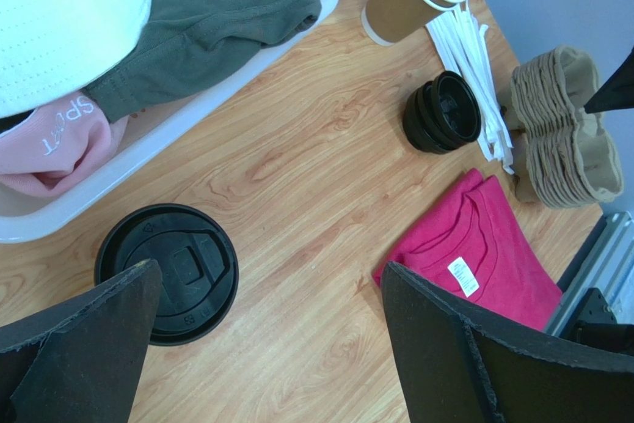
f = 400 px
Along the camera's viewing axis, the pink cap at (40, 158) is 21.0 cm out.
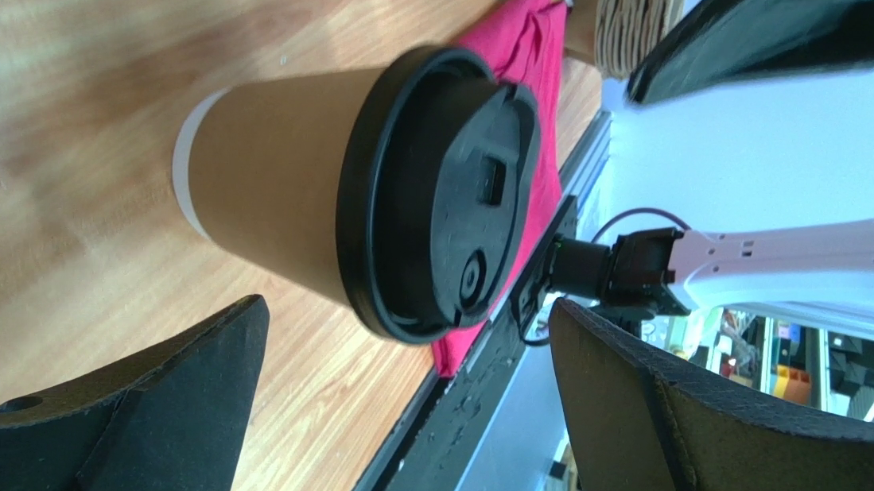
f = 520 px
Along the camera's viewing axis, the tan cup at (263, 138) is 14.9 cm out.
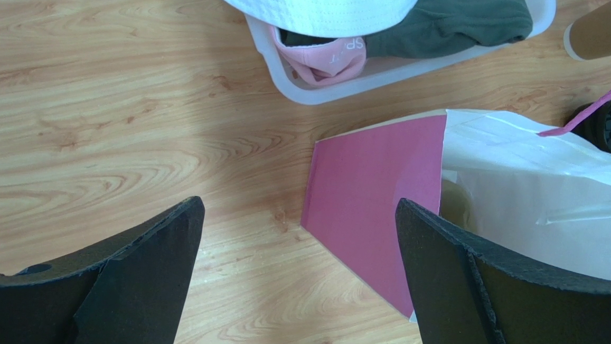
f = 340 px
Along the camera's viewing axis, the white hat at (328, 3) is 29.0 cm out.
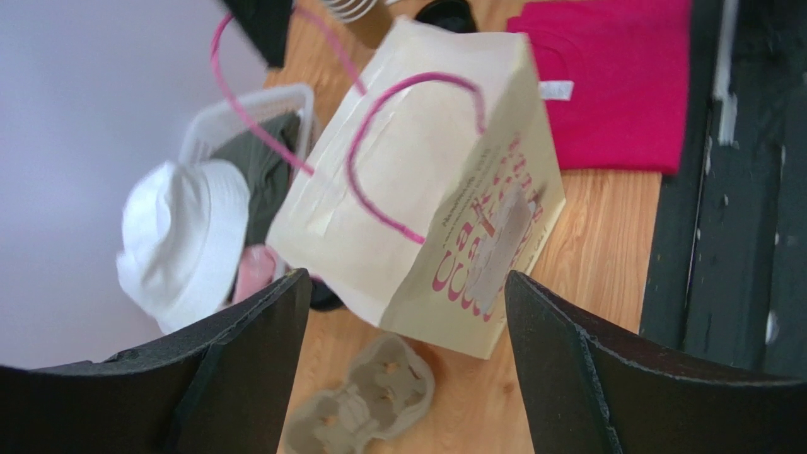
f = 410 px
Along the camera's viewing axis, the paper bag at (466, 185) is 25.0 cm out.
